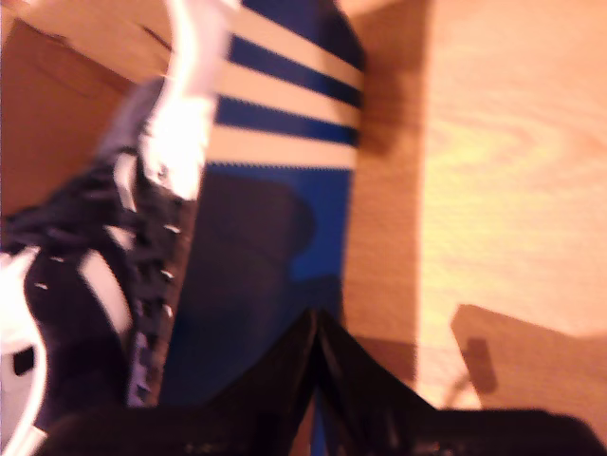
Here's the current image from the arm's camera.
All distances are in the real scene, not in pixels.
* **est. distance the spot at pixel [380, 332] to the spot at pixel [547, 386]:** 7.2 centimetres
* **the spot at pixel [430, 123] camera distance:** 23.8 centimetres
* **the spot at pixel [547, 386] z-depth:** 17.1 centimetres
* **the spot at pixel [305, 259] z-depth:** 20.1 centimetres
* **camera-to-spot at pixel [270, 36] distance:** 18.0 centimetres
